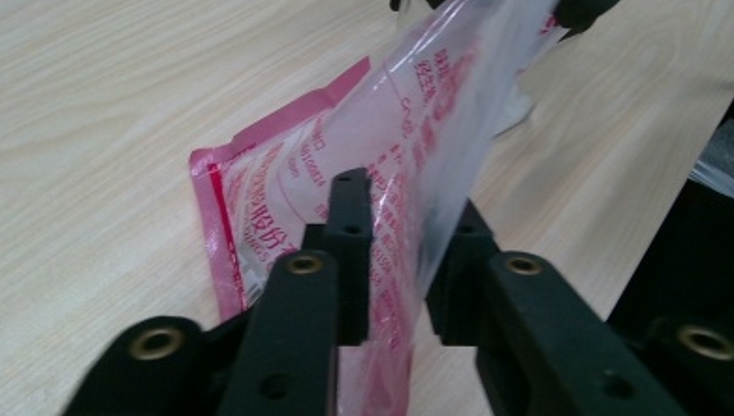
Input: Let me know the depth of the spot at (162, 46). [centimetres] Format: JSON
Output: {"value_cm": 24.1}
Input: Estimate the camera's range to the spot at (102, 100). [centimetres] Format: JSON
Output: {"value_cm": 21.5}
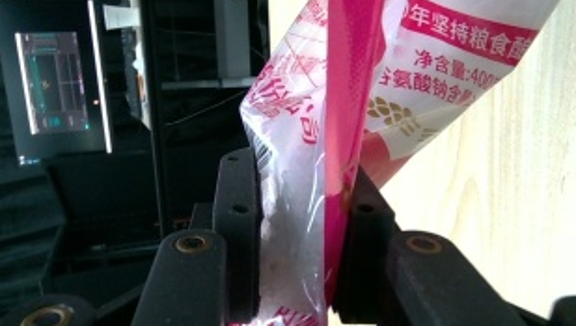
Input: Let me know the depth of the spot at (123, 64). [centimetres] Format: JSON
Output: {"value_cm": 160.0}
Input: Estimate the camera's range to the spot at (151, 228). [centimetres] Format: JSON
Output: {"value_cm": 179.1}
